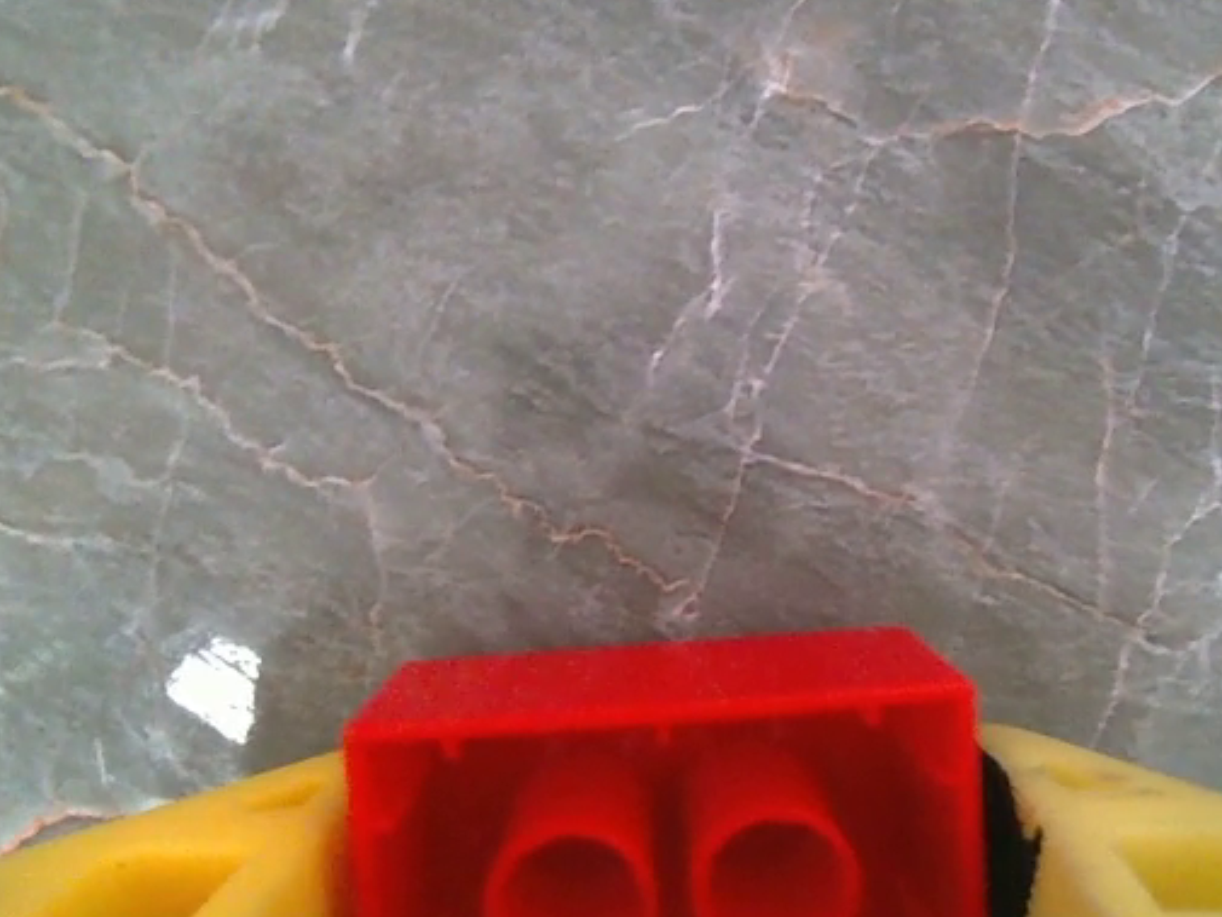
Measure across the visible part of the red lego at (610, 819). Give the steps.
Real span ≈ 4.9 cm
Endpoints: (349, 819), (981, 819)
Span in pixels = 981 - 349 = 632 px
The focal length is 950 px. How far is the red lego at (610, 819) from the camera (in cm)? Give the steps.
Depth = focal length × real span / span in pixels = 950 × 4.9 / 632 = 7.4 cm
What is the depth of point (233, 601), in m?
0.093
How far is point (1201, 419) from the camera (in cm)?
9.6
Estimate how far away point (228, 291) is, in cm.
9.2
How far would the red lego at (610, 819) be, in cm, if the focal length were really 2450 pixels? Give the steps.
Depth = focal length × real span / span in pixels = 2450 × 4.9 / 632 = 19.0 cm
